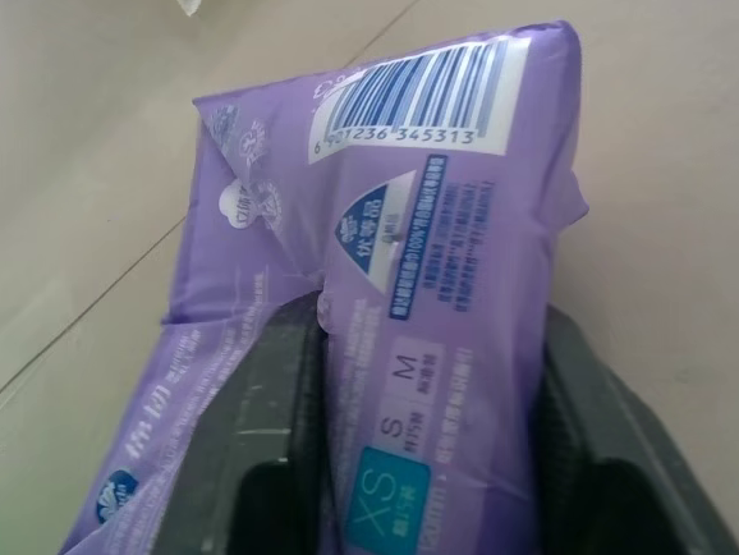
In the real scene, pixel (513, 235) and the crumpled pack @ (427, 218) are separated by 1.1 cm, point to point.
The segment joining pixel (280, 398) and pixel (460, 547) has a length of 2.8 cm.
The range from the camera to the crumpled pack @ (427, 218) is 6.8 cm.
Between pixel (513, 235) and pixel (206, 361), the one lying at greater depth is pixel (206, 361).
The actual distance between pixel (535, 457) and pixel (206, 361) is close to 7.3 cm.
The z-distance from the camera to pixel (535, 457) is 6.4 cm.
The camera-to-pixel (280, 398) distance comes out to 6.1 cm.
